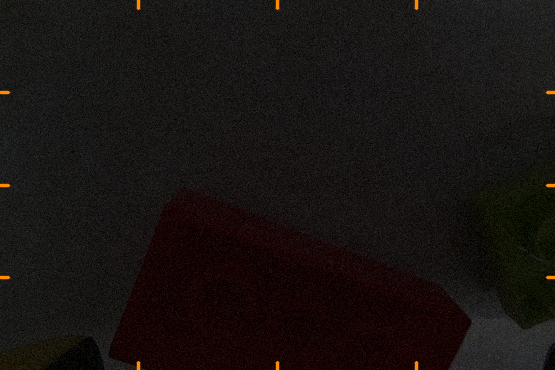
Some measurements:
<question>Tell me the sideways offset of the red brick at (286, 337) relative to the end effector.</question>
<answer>0.007 meters left</answer>
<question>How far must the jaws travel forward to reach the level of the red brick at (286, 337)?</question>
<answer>0.007 meters</answer>
